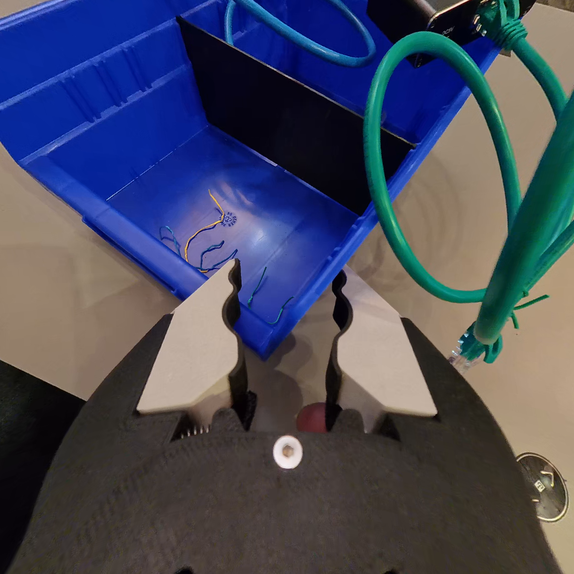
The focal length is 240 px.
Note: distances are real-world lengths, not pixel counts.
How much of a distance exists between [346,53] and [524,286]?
277 millimetres

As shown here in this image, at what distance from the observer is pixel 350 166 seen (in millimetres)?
182

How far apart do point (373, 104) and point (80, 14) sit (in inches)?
7.44

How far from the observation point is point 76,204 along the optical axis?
147mm

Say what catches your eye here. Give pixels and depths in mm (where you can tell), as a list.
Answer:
- round metal disc (542, 487): 151 mm
- light blue cord (311, 42)
- blue bin (295, 102): 170 mm
- green ethernet cord (376, 174)
- black switch (440, 19): 137 mm

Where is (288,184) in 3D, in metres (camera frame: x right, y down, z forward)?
(0.002, -0.096, 0.224)

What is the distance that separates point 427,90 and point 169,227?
0.251m

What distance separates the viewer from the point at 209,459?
4.8 centimetres

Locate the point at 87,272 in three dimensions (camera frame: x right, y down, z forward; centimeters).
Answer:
(-15.3, -1.1, 18.5)

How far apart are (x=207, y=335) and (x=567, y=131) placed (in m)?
0.102

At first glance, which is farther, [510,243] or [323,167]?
[323,167]

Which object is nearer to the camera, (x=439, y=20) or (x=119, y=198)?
(x=439, y=20)

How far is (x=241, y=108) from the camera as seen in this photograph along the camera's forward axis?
0.204 meters

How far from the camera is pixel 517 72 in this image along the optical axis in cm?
32.0

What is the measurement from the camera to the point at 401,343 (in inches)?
3.16

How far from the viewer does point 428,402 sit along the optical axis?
6.3 centimetres

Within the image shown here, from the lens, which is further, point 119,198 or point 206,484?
point 119,198

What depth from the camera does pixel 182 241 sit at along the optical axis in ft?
0.646
